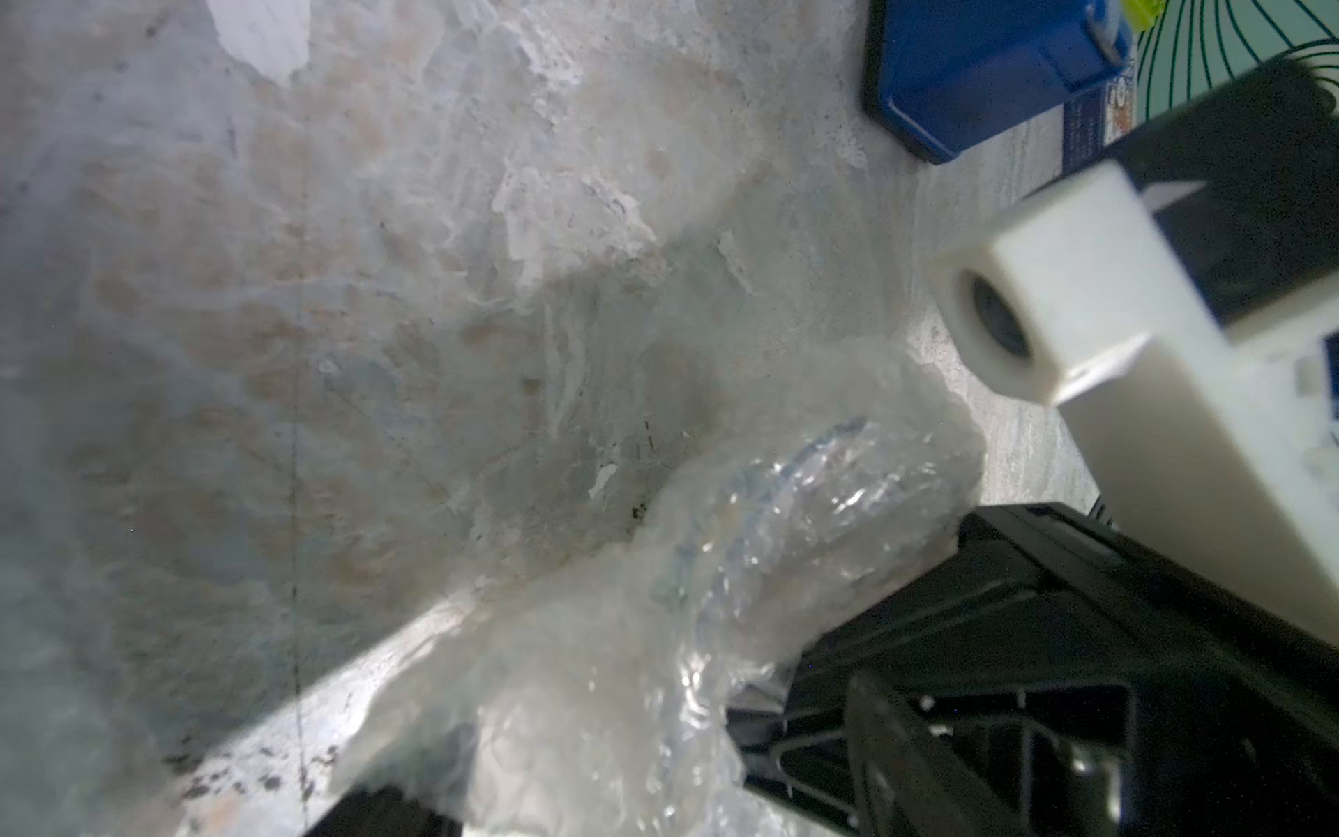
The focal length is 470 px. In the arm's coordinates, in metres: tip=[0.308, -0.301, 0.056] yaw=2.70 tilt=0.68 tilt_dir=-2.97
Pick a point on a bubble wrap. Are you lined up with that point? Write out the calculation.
Bubble wrap: at (485, 742)
Going straight down, the gripper lands at: (569, 596)
Gap right in the image ≈ -0.033 m
Gap up in the image ≈ -0.001 m
Image right, in the arm's axes = (cos(yaw), sin(yaw)) = (cos(2.70), sin(2.70)) = (-0.904, 0.427)
Image up, in the arm's axes = (-sin(yaw), cos(yaw)) = (-0.427, -0.904)
Move = gap right · image right + gap up · image up = -0.033 · (-0.904, 0.427) + (-0.001) · (-0.427, -0.904) = (0.030, -0.013) m
New position = tip + move = (0.308, -0.301) + (0.030, -0.013) = (0.338, -0.314) m
Distance to move = √(0.030² + (-0.013)²) = 0.033 m
Lined up (within 0.02 m)? 0.033 ≥ 0.02, so no
